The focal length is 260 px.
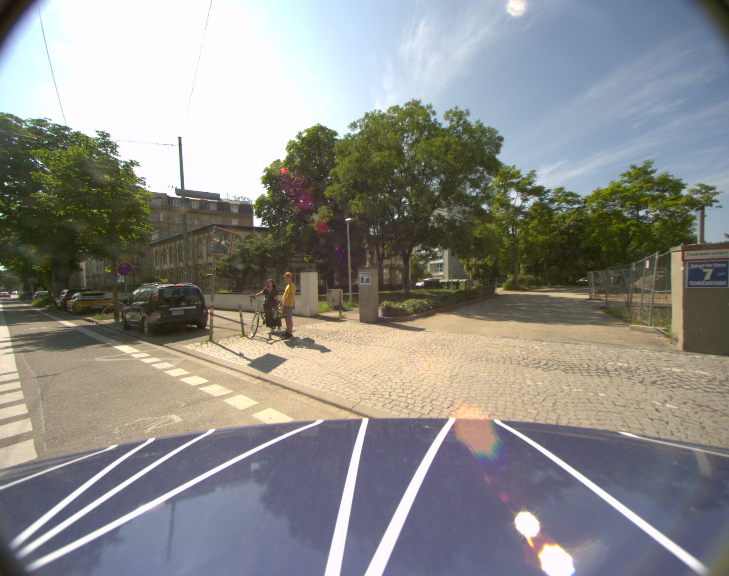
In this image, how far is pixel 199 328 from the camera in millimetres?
9044

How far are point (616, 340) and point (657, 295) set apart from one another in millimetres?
1672

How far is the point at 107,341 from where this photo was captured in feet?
27.3

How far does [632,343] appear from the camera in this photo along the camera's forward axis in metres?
5.85

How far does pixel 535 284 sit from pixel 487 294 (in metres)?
19.1

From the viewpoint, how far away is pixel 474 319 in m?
9.87

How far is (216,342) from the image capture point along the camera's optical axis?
24.7ft

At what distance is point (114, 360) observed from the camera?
5.99m

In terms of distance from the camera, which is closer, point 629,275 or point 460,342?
point 460,342

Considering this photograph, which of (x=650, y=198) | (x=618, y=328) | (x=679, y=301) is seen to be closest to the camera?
(x=679, y=301)

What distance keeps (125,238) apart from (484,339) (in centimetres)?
1726

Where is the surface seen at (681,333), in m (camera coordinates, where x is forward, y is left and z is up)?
(4.79, -5.90, -0.81)

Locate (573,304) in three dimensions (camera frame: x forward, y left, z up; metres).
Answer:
(15.36, -12.44, -0.81)

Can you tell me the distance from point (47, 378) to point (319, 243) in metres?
14.4

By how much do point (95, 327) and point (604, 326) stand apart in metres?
20.1

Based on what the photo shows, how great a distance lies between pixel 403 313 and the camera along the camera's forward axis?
9.24 meters

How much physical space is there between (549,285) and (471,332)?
34.8 m

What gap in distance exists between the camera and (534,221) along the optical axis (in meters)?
31.3

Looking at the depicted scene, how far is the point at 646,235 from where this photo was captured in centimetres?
2302

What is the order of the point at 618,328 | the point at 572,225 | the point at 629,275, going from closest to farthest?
the point at 618,328, the point at 629,275, the point at 572,225

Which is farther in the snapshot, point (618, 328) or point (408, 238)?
point (408, 238)

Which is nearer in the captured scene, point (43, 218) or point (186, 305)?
point (186, 305)

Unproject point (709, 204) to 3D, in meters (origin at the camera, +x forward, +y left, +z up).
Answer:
(20.11, -26.98, 6.76)
